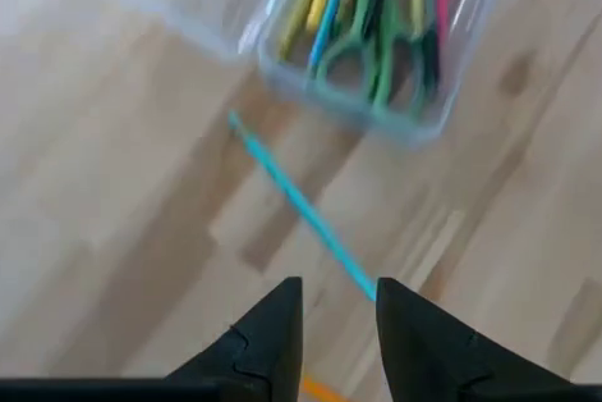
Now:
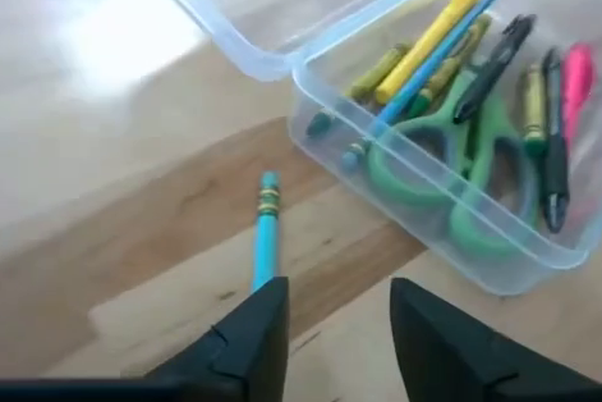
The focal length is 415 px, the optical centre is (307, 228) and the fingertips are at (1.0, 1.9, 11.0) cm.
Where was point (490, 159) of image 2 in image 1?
[391, 56]
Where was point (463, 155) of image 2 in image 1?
[373, 59]
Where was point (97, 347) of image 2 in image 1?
[217, 258]
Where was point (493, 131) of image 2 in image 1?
[392, 33]
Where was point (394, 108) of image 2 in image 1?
[322, 35]
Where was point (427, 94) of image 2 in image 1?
[341, 12]
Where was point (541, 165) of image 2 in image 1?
[424, 48]
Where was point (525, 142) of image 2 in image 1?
[413, 37]
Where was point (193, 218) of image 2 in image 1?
[233, 157]
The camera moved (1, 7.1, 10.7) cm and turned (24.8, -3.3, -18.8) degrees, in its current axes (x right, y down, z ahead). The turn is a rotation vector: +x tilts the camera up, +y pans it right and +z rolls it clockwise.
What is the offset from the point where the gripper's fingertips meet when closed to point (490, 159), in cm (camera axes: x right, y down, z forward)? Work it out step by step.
Same point in image 1: (391, 56)
Lens distortion: small
Without the rotation = (391, 56) rotated by (-24.8, 3.3, 18.8) degrees = (430, 278)
Parallax in y = 278 - 159 = 119 px
Pixels from centre = 278 - 228 = 50 px
Depth = (focal length · move down - pixels from centre · move ahead) / parallax = (415 · 7.1 - 50 · 10.7) / 119 = (2946.5 - 535) / 119 = 2411.5 / 119 = 20.3 cm
Right of the camera = (x - centre x) · depth / focal length = (490 - 307) · 20.3 / 415 = 9.0 cm
Down from the camera = (y - centre y) · depth / focal length = (159 - 228) · 20.3 / 415 = -3.4 cm
From the fingertips = (right, down, depth) - fingertips = (9.0, -3.4, 20.3) - (1.0, 1.9, 11.0) = (8.0, -5.3, 9.3) cm
If I closed now, would that point be between the fingertips? no
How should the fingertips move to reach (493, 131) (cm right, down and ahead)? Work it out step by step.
Same point in image 1: (392, 33)
Lens distortion: small
Without the rotation = (392, 33) rotated by (-24.8, 3.3, 18.8) degrees = (436, 259)
Parallax in y = 259 - 131 = 128 px
Pixels from centre = 259 - 228 = 31 px
Depth = (focal length · move down - pixels from centre · move ahead) / parallax = (415 · 7.1 - 31 · 10.7) / 128 = (2946.5 - 331.7) / 128 = 2614.8 / 128 = 20.4 cm
Right of the camera = (x - centre x) · depth / focal length = (493 - 307) · 20.4 / 415 = 9.1 cm
Down from the camera = (y - centre y) · depth / focal length = (131 - 228) · 20.4 / 415 = -4.8 cm
From the fingertips = (right, down, depth) - fingertips = (9.1, -4.8, 20.4) - (1.0, 1.9, 11.0) = (8.1, -6.7, 9.4) cm
If I closed now, would that point be between the fingertips? no
